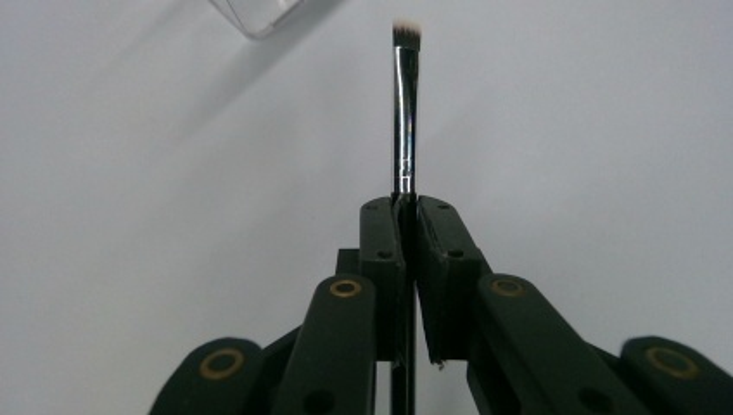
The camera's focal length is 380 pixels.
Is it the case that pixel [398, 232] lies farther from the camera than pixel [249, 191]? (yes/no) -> No.
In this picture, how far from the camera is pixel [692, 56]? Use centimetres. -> 16.7 cm.
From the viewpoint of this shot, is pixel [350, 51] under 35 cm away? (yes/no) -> Yes.
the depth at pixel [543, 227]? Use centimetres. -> 15.6 cm.
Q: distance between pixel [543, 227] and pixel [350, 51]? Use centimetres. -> 12.1 cm.
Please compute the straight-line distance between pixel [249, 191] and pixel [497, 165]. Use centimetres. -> 11.1 cm.
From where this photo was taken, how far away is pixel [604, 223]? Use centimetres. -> 15.4 cm.
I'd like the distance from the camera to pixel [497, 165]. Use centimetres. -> 16.4 cm.
